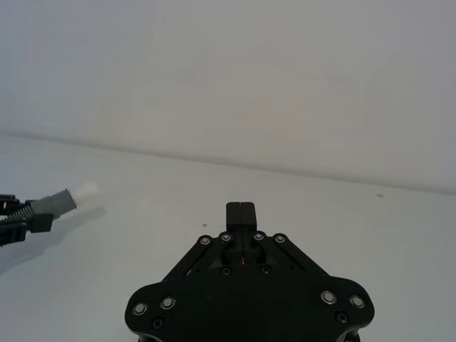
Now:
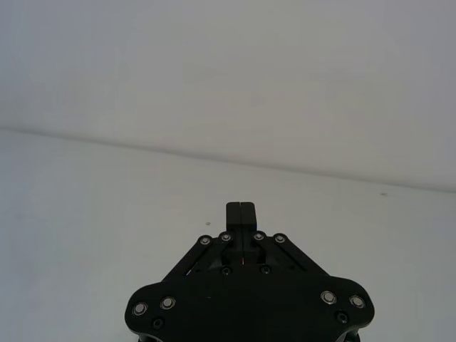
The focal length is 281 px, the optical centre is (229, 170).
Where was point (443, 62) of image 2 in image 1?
[436, 64]
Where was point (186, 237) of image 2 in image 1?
[182, 238]
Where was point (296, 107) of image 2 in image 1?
[292, 109]
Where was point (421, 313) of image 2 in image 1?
[418, 312]
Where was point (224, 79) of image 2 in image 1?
[221, 81]
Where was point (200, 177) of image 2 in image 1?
[197, 179]
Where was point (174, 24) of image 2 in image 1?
[171, 27]
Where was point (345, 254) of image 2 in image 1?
[342, 254]
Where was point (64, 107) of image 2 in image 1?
[61, 110]
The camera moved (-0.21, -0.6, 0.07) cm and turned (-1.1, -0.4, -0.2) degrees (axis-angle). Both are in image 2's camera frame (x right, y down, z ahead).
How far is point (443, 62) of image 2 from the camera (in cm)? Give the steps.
In image 1: (436, 64)
Lens distortion: small
With the camera's turn undone = (436, 64) rotated by (1.1, 0.4, 0.2) degrees = (441, 58)
Parallax in y = 58 - 62 = -4 px, too small to triangulate
Depth ≈ 37.0 cm
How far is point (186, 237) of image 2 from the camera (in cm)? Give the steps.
In image 1: (182, 238)
Lens distortion: small
With the camera's turn undone = (182, 238) rotated by (1.1, 0.4, 0.2) degrees = (184, 232)
Parallax in y = 232 - 237 = -5 px, too small to triangulate
Depth ≈ 34.4 cm
